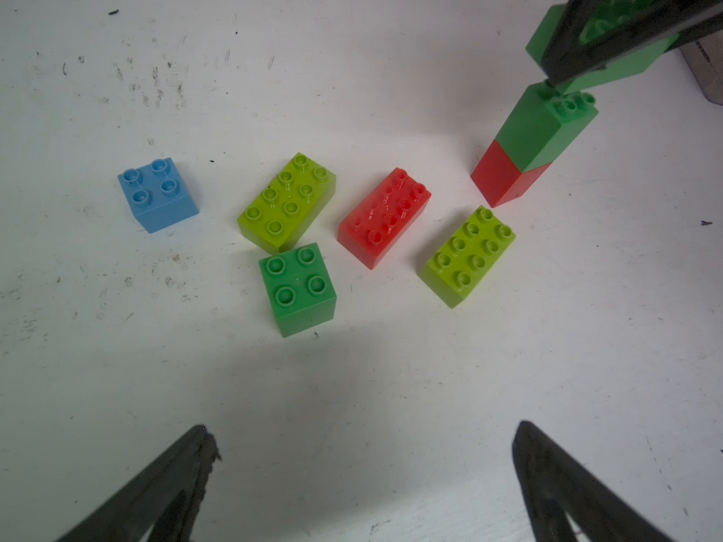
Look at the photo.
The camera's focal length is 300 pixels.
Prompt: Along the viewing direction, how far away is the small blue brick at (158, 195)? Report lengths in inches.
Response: I'd estimate 7.2 in.

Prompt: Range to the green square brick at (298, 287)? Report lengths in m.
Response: Its depth is about 0.152 m.

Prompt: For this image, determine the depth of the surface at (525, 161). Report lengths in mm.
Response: 195 mm from the camera.

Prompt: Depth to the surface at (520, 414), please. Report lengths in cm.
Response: The surface at (520, 414) sits about 18.1 cm away.

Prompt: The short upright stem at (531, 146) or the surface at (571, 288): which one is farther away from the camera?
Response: I think the surface at (571, 288).

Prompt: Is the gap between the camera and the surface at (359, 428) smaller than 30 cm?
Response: Yes.

